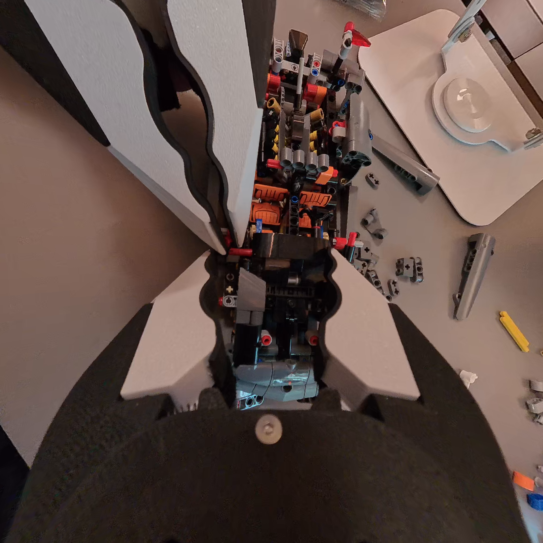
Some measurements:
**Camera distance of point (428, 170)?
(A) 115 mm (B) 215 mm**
B

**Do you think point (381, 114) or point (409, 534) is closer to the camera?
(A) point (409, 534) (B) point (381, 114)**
A

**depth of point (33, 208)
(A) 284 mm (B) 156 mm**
B

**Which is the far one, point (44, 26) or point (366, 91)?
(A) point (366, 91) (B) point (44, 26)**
A

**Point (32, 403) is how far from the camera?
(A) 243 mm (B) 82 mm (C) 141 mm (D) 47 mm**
C

